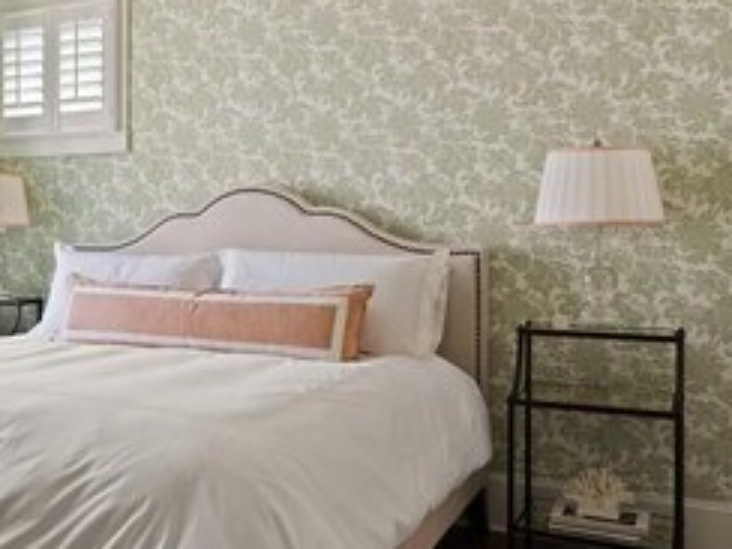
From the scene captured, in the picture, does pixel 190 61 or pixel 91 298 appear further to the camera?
pixel 190 61

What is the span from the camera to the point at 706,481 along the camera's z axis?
11.7 feet

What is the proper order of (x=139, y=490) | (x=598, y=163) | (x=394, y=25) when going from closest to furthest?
(x=139, y=490)
(x=598, y=163)
(x=394, y=25)

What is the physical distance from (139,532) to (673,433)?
220cm

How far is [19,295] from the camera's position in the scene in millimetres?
4447

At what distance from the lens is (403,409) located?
8.87 ft

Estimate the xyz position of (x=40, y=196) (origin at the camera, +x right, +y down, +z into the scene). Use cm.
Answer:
(-163, -39, 440)

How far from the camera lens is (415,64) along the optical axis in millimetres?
3775

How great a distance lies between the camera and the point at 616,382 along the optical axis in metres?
3.61

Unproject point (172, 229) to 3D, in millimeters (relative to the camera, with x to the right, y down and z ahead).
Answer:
(-860, -199, 3994)

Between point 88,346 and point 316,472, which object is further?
point 88,346

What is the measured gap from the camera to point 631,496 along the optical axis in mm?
3566

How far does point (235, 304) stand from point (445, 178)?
102cm

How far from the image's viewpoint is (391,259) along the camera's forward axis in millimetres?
3583

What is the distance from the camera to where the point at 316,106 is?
12.8 feet

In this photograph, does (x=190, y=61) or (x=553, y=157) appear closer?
(x=553, y=157)

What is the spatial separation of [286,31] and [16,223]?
1535 mm

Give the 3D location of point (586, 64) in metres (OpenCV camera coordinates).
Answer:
(0.75, -0.76, 3.59)

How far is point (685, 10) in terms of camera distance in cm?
349

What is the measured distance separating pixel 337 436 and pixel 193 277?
163 centimetres

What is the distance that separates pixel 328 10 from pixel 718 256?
5.59 ft

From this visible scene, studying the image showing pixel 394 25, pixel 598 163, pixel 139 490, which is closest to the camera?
pixel 139 490

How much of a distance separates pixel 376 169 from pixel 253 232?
0.56 m
